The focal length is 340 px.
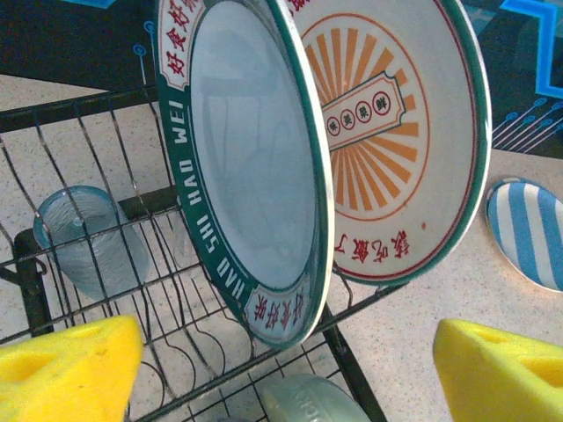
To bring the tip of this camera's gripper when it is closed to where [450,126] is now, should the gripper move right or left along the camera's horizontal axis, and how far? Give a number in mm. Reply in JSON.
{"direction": "right", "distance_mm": 73}

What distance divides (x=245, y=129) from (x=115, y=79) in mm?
436

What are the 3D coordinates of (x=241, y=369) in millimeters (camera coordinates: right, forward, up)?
(-22, 184, -86)

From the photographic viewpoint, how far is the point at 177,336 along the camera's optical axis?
387 millimetres

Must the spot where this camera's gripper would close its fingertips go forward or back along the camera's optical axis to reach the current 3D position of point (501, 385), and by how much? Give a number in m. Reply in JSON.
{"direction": "back", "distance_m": 0.028}

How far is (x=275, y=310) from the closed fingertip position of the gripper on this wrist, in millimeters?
87

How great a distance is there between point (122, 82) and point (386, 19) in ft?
1.54

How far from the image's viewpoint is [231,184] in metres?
0.21

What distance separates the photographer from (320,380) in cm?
31.4

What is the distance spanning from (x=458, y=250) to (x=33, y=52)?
695 mm

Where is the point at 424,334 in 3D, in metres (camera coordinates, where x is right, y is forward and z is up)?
(0.201, 0.479, -0.175)

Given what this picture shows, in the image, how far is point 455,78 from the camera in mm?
139

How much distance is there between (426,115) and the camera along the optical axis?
16.5 cm

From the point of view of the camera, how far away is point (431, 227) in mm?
174

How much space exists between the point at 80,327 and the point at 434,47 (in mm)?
163

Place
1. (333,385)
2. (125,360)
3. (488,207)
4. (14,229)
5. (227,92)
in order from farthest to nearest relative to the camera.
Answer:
(488,207), (14,229), (333,385), (227,92), (125,360)

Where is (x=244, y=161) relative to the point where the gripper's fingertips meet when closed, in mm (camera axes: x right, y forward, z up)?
(-21, 94, 61)

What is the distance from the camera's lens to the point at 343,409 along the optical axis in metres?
0.28

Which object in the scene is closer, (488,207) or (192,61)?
(192,61)

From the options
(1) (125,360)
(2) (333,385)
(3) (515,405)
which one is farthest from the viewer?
(2) (333,385)

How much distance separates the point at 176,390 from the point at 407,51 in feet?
1.24

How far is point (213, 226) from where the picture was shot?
0.25m

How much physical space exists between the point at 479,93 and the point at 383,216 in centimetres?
9.8

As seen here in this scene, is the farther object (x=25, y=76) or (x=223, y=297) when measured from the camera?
(x=25, y=76)

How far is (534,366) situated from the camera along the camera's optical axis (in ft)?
0.23

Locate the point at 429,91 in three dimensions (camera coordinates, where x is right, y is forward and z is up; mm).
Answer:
(70, 160, 56)

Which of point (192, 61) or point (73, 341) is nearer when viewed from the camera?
point (73, 341)
